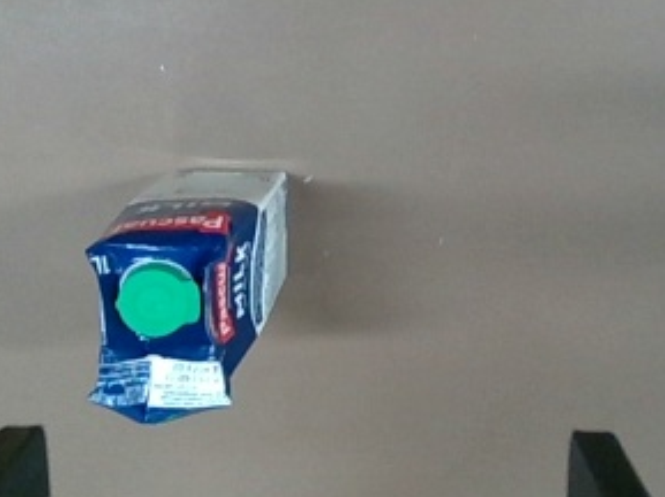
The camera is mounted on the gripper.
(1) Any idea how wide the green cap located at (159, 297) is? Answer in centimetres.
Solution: roughly 3.6 centimetres
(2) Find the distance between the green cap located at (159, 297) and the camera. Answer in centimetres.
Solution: Close to 38.1 centimetres.
